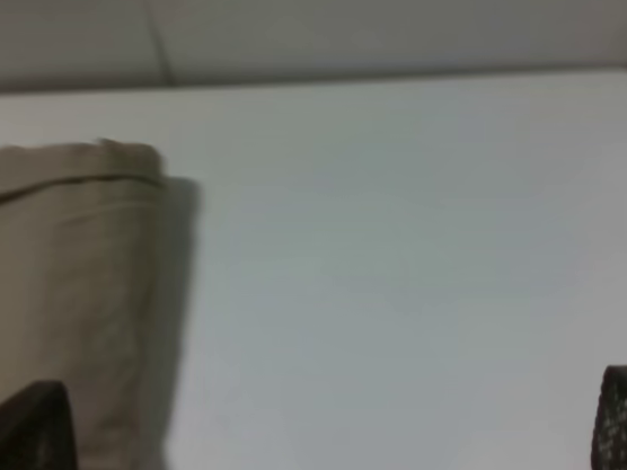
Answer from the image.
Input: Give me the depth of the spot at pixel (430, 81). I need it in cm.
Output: ~59.3 cm
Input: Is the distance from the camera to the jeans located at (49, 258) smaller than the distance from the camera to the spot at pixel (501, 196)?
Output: yep
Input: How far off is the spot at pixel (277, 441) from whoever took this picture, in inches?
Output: ~15.3 in
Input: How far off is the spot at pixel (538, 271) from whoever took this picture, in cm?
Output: ~46.5 cm
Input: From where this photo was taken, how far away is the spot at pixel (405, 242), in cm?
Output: ~48.2 cm
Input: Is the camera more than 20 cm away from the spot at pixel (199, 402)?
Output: yep
